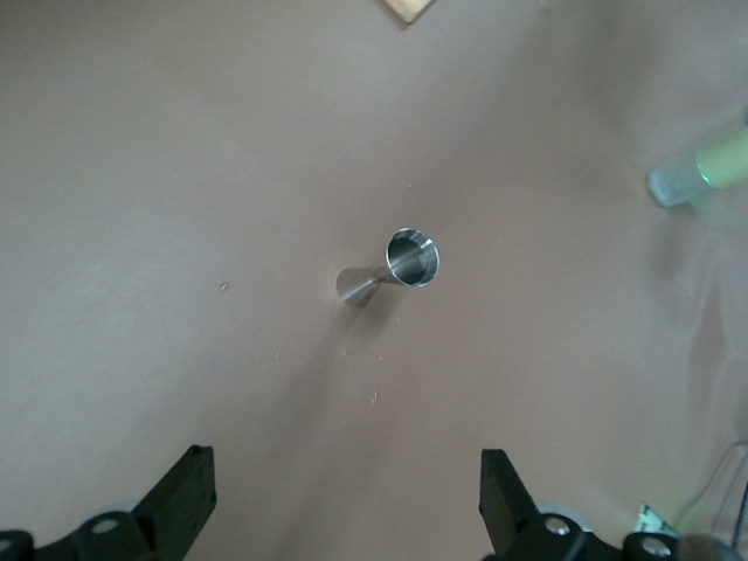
the steel cone-shaped jigger located at (411, 256) left-right relation to gripper:
right
tool tip to the steel cone-shaped jigger located at (411, 256) along axis:
22 cm
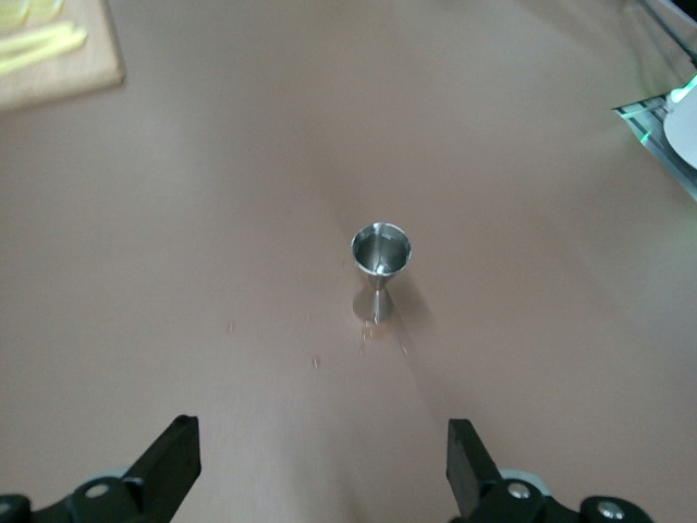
the steel cone-shaped jigger located at (381, 247) left-right relation to gripper:
right
tool tip to the steel cone-shaped jigger located at (381, 247) along axis:
21 cm
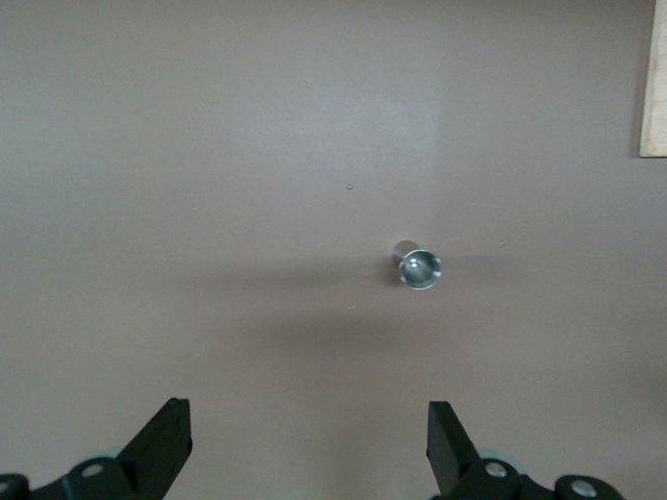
the metal cup located at (420, 268) left-right relation to gripper:
right
tool tip to the metal cup located at (420, 268) along axis:
33 cm
